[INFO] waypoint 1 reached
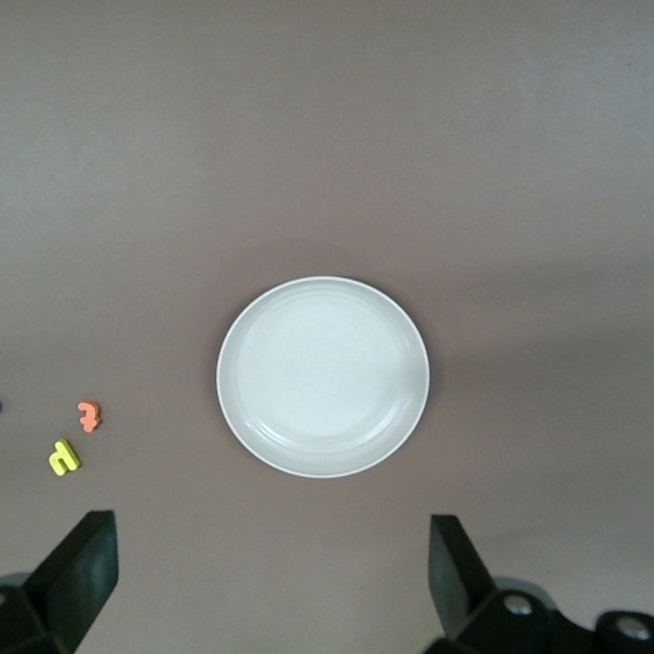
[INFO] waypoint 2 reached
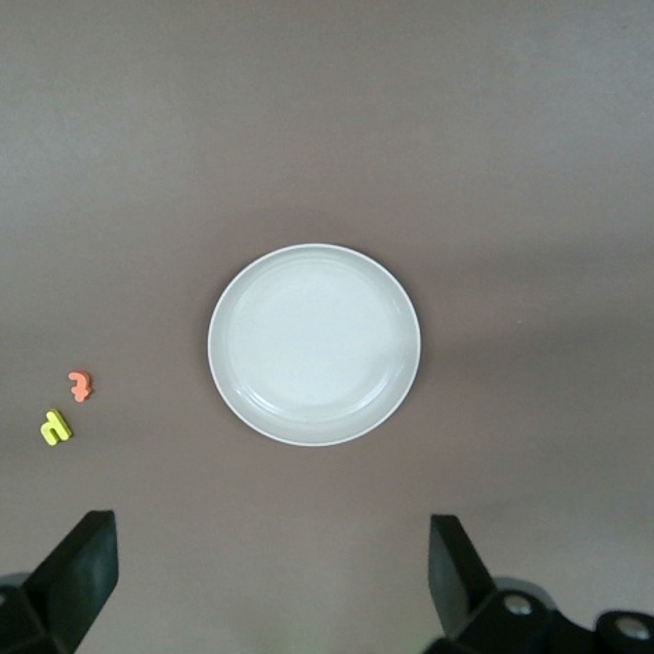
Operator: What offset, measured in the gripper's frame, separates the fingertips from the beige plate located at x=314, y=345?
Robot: right by 16 mm / up by 7 mm / forward by 357 mm
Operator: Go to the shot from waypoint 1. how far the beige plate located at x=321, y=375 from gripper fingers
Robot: 355 mm
